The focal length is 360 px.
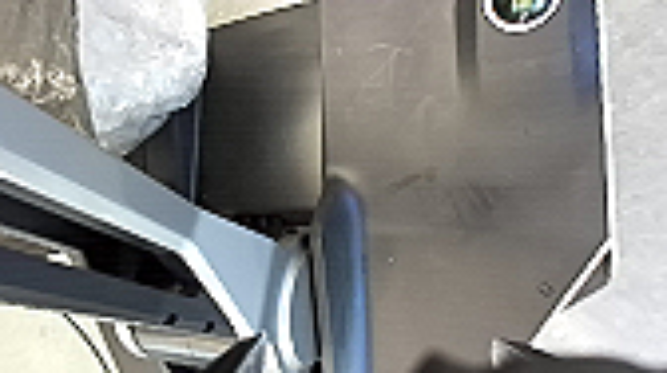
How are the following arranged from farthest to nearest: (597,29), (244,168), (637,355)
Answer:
1. (637,355)
2. (244,168)
3. (597,29)

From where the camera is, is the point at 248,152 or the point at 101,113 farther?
the point at 248,152

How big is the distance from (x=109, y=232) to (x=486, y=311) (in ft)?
0.90

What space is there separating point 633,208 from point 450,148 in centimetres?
37.0

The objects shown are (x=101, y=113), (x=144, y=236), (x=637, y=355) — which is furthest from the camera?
(x=637, y=355)

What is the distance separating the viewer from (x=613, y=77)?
48.0cm

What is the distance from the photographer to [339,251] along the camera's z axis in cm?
30.2

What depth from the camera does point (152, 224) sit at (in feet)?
0.60

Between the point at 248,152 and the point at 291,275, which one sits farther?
the point at 248,152

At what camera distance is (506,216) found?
287 mm

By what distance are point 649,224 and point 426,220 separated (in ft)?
1.29

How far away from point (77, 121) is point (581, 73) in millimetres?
383

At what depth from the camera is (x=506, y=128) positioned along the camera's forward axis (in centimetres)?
28.7

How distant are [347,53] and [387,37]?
0.04 meters

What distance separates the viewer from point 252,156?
0.42 meters

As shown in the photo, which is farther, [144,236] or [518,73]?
[518,73]

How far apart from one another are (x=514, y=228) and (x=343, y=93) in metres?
0.19

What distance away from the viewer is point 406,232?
311mm

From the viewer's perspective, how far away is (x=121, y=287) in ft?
0.61

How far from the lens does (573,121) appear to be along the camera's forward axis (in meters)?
0.27

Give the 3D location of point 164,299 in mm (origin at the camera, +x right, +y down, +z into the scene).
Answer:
(-99, 67, 212)

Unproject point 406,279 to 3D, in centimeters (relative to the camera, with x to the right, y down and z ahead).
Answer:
(6.4, 8.1, 31.0)

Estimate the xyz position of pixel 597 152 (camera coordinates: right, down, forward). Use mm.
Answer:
(196, -25, 265)
